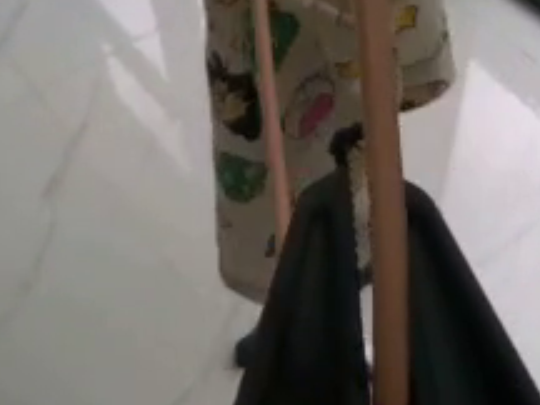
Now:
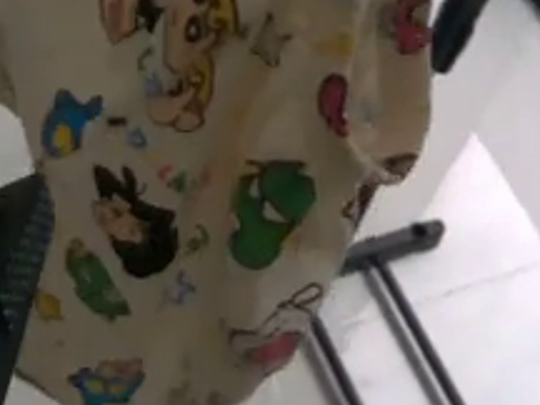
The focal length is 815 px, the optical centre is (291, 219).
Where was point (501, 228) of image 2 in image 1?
[500, 192]
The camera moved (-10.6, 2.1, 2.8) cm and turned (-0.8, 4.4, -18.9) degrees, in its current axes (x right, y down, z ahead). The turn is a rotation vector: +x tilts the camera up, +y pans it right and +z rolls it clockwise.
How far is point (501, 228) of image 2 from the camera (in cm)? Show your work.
Same point in image 1: (500, 192)
Lens distortion: small
Without the rotation = (500, 192) rotated by (0.8, -4.4, 18.9) degrees = (435, 239)
Disparity in x = 435 - 501 = -66 px
Pixels from centre = 435 - 291 = 144 px
Depth = (focal length * move right - pixels from centre * move ahead) / disparity = (815 * (-10.6) - 144 * 2.8) / (-66) = (-8639 - 403.2) / (-66) = -9042.2 / (-66) = 137.0 cm
